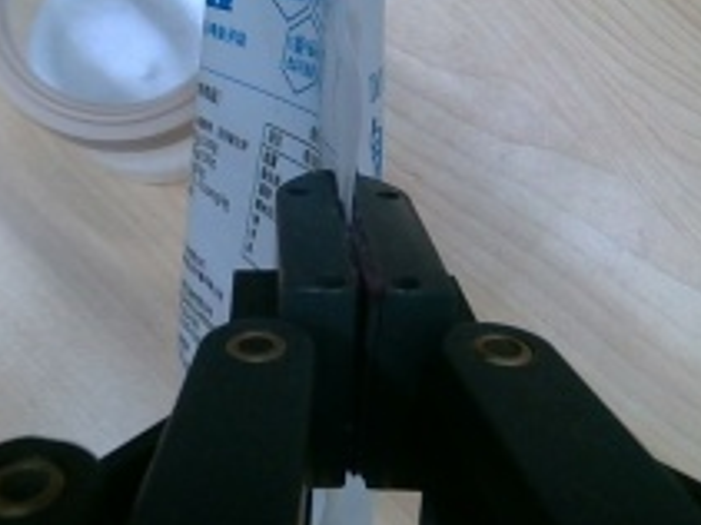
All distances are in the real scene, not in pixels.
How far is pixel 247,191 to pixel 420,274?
roughly 7.5 centimetres
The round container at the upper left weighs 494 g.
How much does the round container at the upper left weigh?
494 g
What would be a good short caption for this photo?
Black gripper pinching a printed packet
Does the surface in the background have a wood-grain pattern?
Yes, it has a light wood-grain pattern.
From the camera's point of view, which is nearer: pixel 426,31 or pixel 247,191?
pixel 247,191
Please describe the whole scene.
A black gripper with two jaws is closed on the edge of a pale packet printed with blue and dark text. Behind it on the left is a round, pale container, and everything is above a light wood-grain surface.
